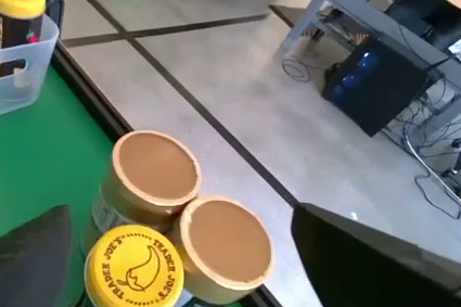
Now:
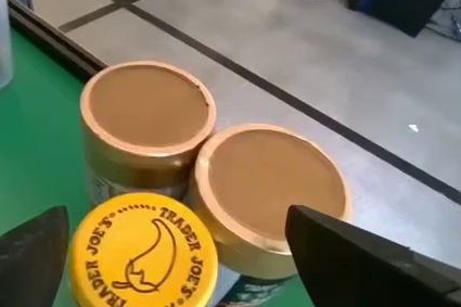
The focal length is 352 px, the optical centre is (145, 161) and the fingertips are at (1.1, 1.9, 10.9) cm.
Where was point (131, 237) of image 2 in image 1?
[133, 253]
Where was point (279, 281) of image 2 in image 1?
[217, 306]
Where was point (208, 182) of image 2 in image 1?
[188, 230]
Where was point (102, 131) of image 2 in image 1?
[125, 179]
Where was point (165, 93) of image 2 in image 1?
[170, 163]
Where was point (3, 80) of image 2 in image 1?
[29, 100]
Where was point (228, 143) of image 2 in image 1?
[205, 206]
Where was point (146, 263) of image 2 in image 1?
[139, 272]
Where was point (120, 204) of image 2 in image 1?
[129, 231]
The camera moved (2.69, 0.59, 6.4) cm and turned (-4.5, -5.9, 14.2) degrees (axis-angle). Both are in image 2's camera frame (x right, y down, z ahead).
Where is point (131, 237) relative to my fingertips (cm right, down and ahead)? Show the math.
Match in image 1: (133, 253)
Lens distortion: small
Without the rotation = (133, 253) rotated by (4.5, 5.9, -14.2) degrees = (188, 220)
Parallax in x = 188 - 131 = 57 px
Pixels from centre = 188 - 145 = 43 px
Depth = (focal length * move right - pixels from centre * move ahead) / parallax = (352 * 2.69 - 43 * 6.4) / 57 = (946.88 - 275.2) / 57 = 671.68 / 57 = 11.8 cm
Right of the camera = (x - centre x) * depth / focal length = (131 - 145) * 11.8 / 352 = -0.5 cm
Down from the camera = (y - centre y) * depth / focal length = (237 - 161) * 11.8 / 352 = 2.5 cm
From the fingertips = (right, down, depth) - fingertips = (-0.5, 2.5, 11.8) - (1.1, 1.9, 10.9) = (-1.6, 0.6, 0.9) cm
Would closing now pinch that exact spot? maybe
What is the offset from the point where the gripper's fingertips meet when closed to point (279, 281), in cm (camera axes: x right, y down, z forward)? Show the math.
Match in image 1: (217, 306)
Lens distortion: small
Without the rotation = (217, 306) rotated by (4.5, 5.9, -14.2) degrees = (283, 252)
Parallax in y = 252 - 281 = -29 px
Pixels from centre = 252 - 161 = 91 px
Depth = (focal length * move down - pixels from centre * move ahead) / parallax = (352 * 0.59 - 91 * 6.4) / (-29) = (207.68 - 582.4) / (-29) = -374.72 / (-29) = 12.9 cm
Right of the camera = (x - centre x) * depth / focal length = (279 - 145) * 12.9 / 352 = 4.9 cm
Down from the camera = (y - centre y) * depth / focal length = (281 - 161) * 12.9 / 352 = 4.4 cm
From the fingertips = (right, down, depth) - fingertips = (4.9, 4.4, 12.9) - (1.1, 1.9, 10.9) = (3.8, 2.5, 2.0) cm
Would closing now pinch that exact spot? no
